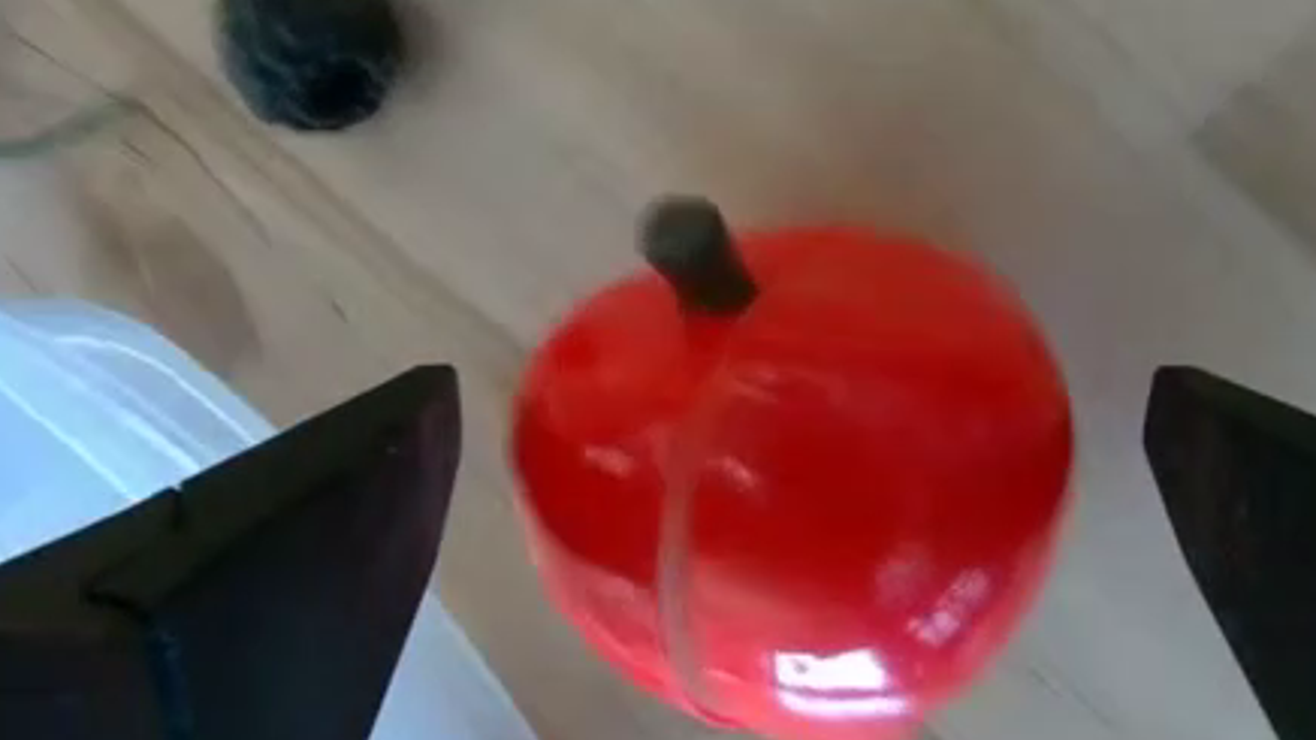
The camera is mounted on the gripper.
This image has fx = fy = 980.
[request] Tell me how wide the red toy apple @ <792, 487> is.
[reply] 5.5cm
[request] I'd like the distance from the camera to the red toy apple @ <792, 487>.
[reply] 8.6cm
